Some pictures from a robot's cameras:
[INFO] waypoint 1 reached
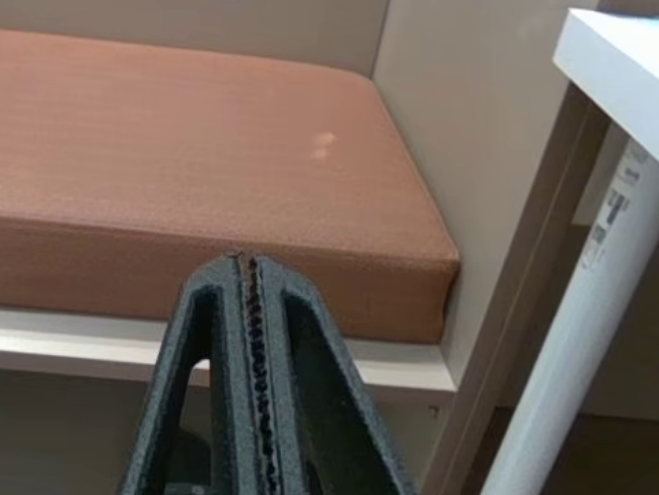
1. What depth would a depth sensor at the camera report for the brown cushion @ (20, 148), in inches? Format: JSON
{"answer_in": 29.0}
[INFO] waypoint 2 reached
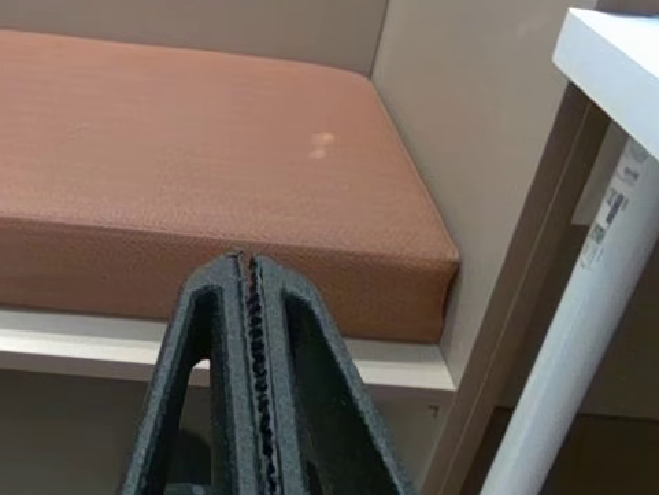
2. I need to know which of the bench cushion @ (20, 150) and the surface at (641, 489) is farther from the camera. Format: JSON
{"answer": "surface at (641, 489)"}
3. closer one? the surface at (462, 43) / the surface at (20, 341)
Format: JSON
{"answer": "surface at (20, 341)"}
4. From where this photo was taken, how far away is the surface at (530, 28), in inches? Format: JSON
{"answer_in": 26.5}
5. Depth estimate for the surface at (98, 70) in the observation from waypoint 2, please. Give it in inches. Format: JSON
{"answer_in": 36.2}
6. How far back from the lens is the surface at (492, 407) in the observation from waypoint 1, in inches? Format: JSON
{"answer_in": 28.9}
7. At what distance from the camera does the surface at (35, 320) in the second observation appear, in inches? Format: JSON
{"answer_in": 26.9}
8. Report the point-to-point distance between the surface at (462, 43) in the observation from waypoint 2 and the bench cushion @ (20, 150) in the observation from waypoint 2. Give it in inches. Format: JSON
{"answer_in": 15.2}
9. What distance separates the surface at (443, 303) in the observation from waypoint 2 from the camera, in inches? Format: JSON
{"answer_in": 29.5}
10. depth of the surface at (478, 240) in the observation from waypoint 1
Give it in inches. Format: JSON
{"answer_in": 28.1}
